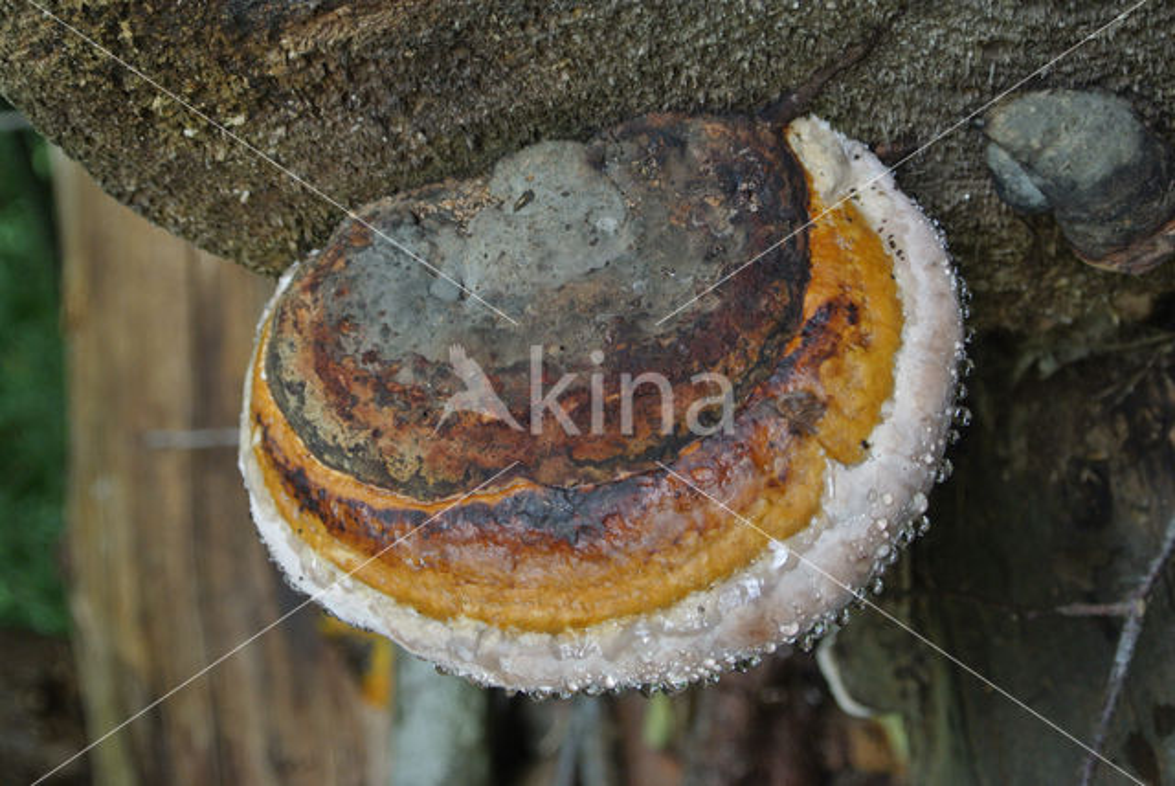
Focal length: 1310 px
Q1. narrower than 110 mm, the fungus cap @ <577, 417>? (yes/no)
A1. No.

Q2. At what distance from the camera does the fungus cap @ <577, 417> appear? Tell me briefly.
A2. Close to 255 mm.

